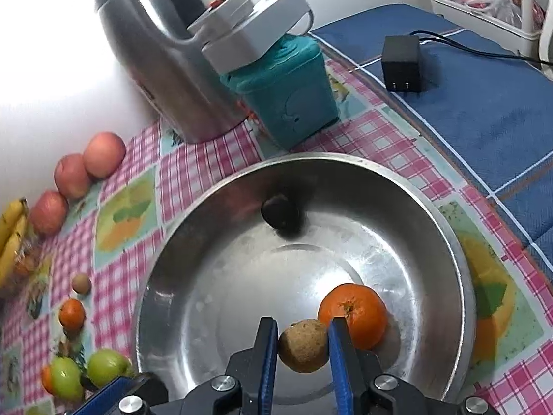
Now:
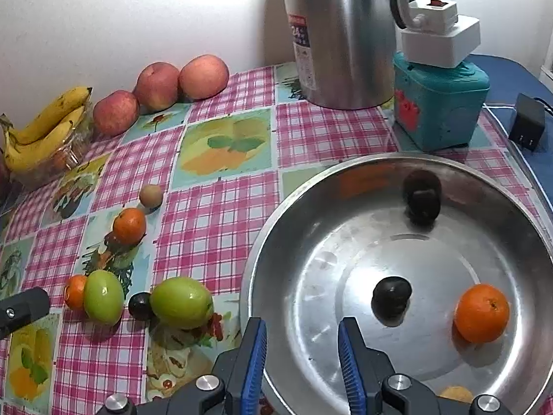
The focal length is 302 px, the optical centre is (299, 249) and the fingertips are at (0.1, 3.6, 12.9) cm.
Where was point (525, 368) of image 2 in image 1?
[427, 363]
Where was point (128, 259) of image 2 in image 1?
[79, 342]
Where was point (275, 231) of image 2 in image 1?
[150, 290]
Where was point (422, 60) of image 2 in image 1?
[231, 66]
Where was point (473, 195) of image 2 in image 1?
[330, 181]
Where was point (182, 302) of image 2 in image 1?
[103, 371]
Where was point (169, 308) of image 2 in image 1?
[98, 378]
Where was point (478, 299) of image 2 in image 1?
[331, 307]
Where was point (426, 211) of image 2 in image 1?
[283, 220]
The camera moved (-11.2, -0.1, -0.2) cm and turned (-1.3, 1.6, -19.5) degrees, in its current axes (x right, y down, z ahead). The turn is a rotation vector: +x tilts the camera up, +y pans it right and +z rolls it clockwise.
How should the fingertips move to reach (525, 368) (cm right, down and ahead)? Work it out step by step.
Match in image 1: (427, 363)
Lens distortion: too large to triangulate
Estimated depth ≈ 15.3 cm
Right of the camera ≈ 15.6 cm
Down from the camera ≈ 8.2 cm
Offset = (right, down, depth) - fingertips = (15.6, 8.2, 15.3) - (0.1, 3.6, 12.9) = (15.5, 4.6, 2.4) cm
Between the fingers? no
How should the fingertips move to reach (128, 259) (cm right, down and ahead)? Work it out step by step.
Match in image 1: (79, 342)
Lens distortion: too large to triangulate
Estimated depth ≈ 26.4 cm
Right of the camera ≈ -17.0 cm
Down from the camera ≈ 1.0 cm
Offset = (right, down, depth) - fingertips = (-17.0, 1.0, 26.4) - (0.1, 3.6, 12.9) = (-17.1, -2.6, 13.5) cm
Between the fingers? no
